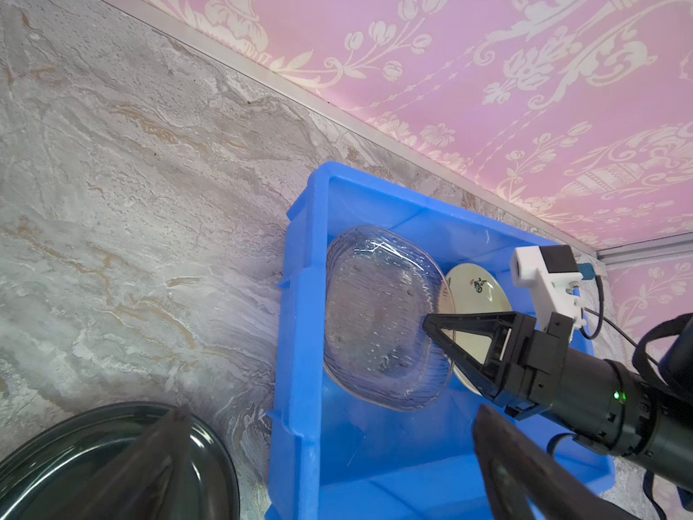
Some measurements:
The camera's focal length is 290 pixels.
Prompt: Note to self: check how much farther point (260, 232) is from the camera than point (143, 391). (Unit: inches)
Response: roughly 3 in

Prompt: Which is the far one, point (51, 50) or point (666, 15)?
Response: point (666, 15)

Prompt: What distance separates point (666, 15) from point (132, 79)? (Unit: inches)
Response: roughly 18 in

